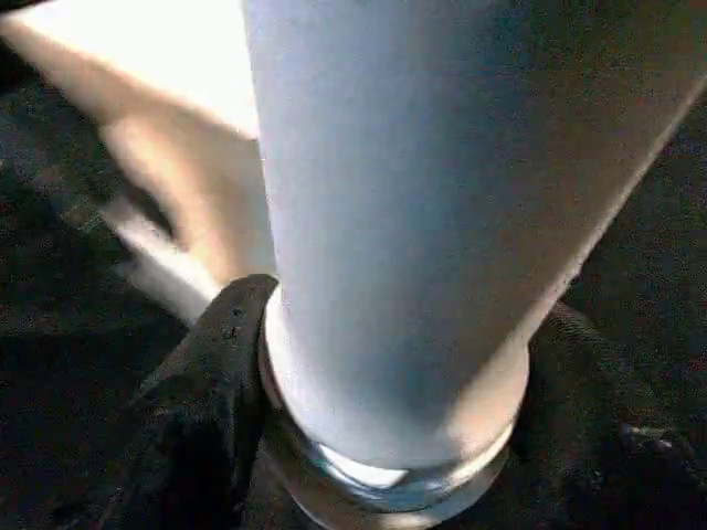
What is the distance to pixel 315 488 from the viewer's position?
0.287 ft

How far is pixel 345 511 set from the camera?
0.086 m

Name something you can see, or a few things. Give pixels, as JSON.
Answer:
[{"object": "leg", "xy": [408, 220]}]
